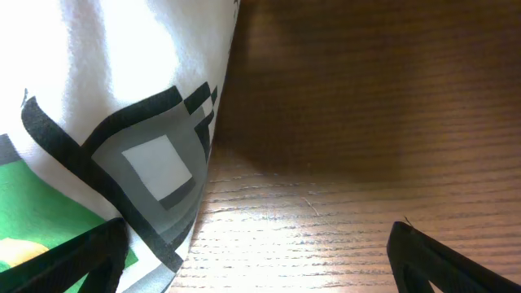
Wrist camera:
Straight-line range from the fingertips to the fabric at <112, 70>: 0.072 m.
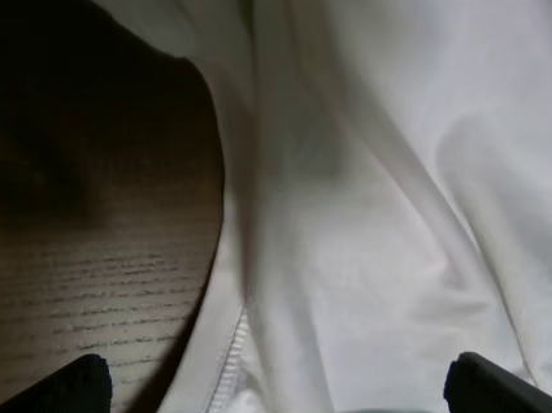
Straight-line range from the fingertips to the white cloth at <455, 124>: 0.127 m.
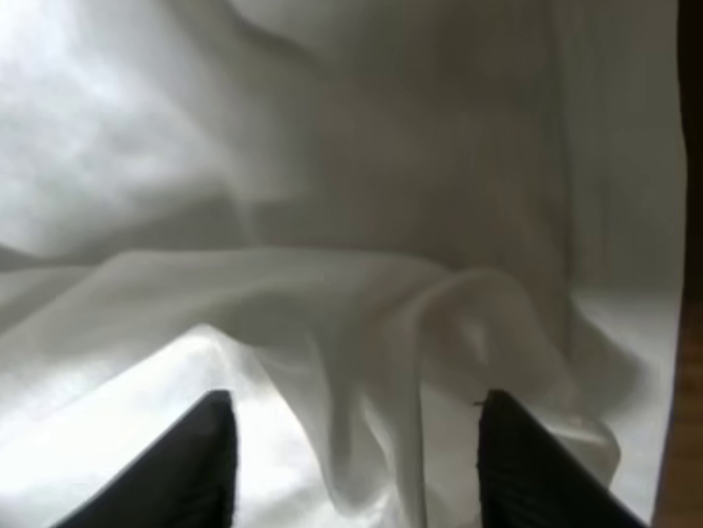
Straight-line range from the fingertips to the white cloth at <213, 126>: 0.057 m.
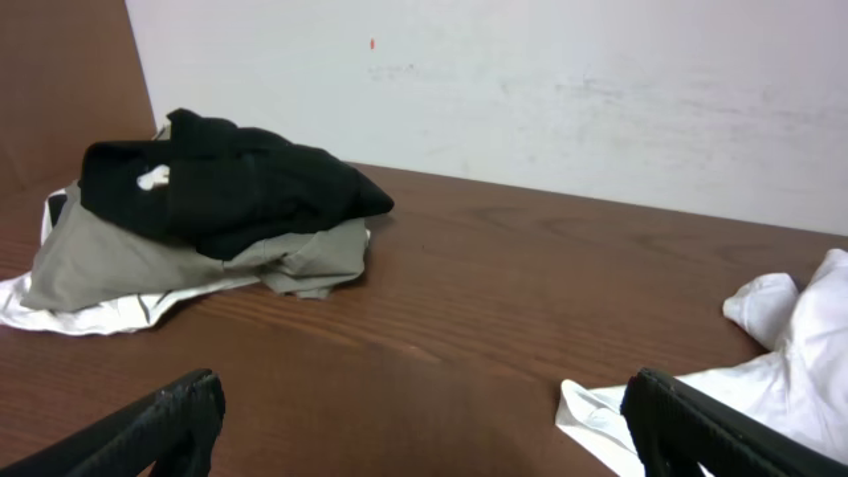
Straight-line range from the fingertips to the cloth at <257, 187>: 0.290 m.
